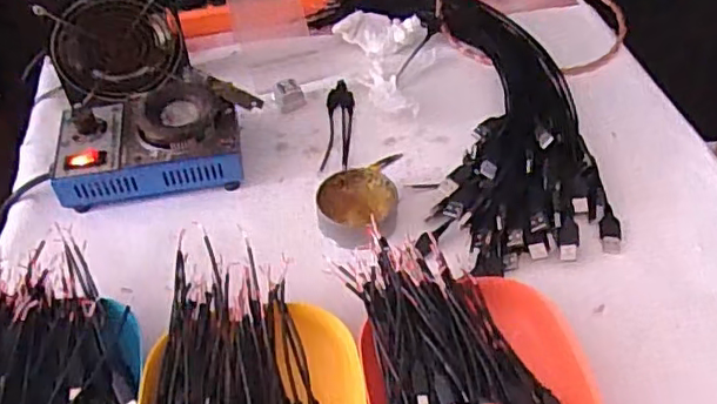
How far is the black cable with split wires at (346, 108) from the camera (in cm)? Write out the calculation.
Endpoints: (331, 89), (323, 171)
True size: about 7.7 cm
Size in the image = sqrt((331 - 323)^2 + (171 - 89)^2) = 82 px
Focal length: about 680 px
Depth = focal length * true size / size in the image = 680 * 7.7 / 82 = 63.9 cm
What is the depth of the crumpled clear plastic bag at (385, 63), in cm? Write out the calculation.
Endpoints: (385, 15), (385, 112)
True size: about 9.6 cm
Size in the image = 112 - 15 = 97 px
Depth = focal length * true size / size in the image = 680 * 9.6 / 97 = 67.3 cm
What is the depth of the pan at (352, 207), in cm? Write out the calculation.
Endpoints: (314, 202), (399, 202)
True size: about 6.7 cm
Size in the image = 399 - 314 = 85 px
Depth = focal length * true size / size in the image = 680 * 6.7 / 85 = 53.6 cm
